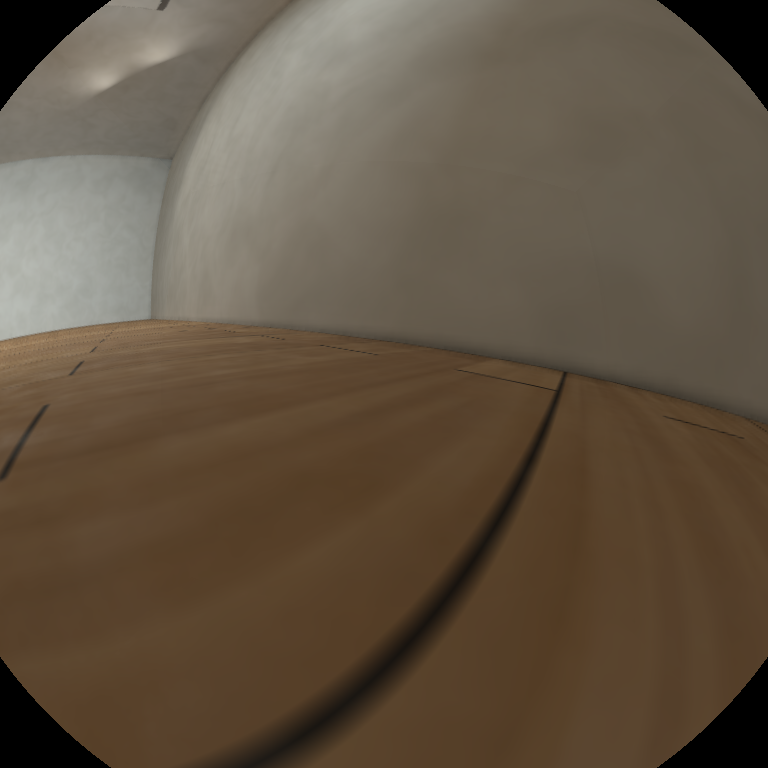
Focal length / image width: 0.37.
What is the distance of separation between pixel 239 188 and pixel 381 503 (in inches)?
68.72

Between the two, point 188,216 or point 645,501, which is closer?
point 645,501

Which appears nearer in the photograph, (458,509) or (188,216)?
(458,509)

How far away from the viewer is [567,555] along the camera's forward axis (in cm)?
6.5

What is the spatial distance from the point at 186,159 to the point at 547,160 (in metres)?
4.45

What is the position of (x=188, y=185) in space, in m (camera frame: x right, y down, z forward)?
(-2.151, -2.184, 2.051)

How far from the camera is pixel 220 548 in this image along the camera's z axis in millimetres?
63

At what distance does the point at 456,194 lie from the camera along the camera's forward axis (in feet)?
1.69

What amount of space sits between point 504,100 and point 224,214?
5.225 feet

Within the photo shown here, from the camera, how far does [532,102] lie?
0.34 m

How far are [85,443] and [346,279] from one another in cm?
74.2

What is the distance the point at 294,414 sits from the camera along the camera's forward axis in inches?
6.83

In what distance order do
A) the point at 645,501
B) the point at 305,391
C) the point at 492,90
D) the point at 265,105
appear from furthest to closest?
1. the point at 265,105
2. the point at 492,90
3. the point at 305,391
4. the point at 645,501

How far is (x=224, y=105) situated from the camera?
1461 millimetres

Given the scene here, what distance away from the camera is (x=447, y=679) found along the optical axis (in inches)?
1.31

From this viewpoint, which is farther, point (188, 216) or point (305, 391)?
point (188, 216)

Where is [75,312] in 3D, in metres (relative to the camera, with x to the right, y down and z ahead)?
(-5.861, -1.358, 2.947)

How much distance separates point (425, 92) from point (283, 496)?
941mm

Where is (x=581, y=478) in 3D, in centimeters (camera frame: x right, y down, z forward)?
(9.6, 4.6, 10.9)

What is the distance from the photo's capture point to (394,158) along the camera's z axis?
589 mm

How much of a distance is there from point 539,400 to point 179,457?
0.28m

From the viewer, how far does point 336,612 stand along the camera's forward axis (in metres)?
0.05

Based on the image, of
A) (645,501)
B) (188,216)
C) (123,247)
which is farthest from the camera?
(123,247)
